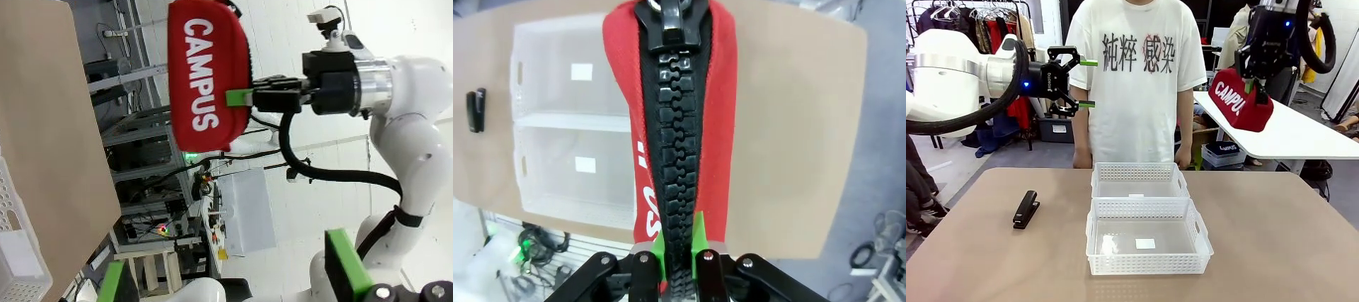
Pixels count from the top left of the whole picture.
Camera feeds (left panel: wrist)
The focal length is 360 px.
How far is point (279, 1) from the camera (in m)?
3.855
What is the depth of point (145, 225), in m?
2.869
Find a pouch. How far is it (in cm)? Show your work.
Location: (210, 73)
Edge pixels: (168, 75), (250, 71)
Span in pixels = √((250 − 168)² + (75 − 71)²) = 82 px
True span ≈ 10.7 cm
Distance = focal length × true span ÷ span in pixels = 360 × 10.7 ÷ 82 = 47.0 cm
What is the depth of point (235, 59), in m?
0.460
